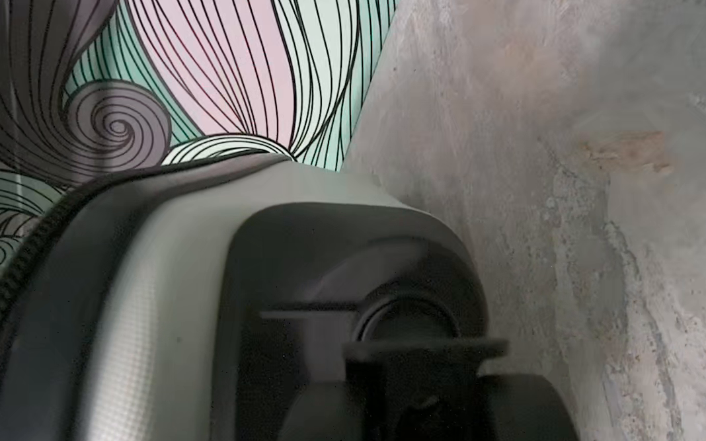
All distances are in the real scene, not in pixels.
How far off is point (625, 30) from point (252, 29)?
Answer: About 14.3 inches.
If I drew a straight line from point (658, 324) to point (148, 45), how long would it be?
Answer: About 18.4 inches.
i need the depth for point (252, 29)
Answer: About 18.4 inches.
How much distance separates the camera from point (625, 30)?
Answer: About 8.0 inches.
Find which of point (693, 81) and point (148, 45) lies farther from the camera.
Answer: Point (148, 45).
is point (658, 324) further away than 10 inches from cam
Answer: No.
Quick one: depth of point (313, 111)?
Answer: About 20.8 inches.
Can you tell how far point (25, 126) is from the camera?
Answer: About 18.6 inches.
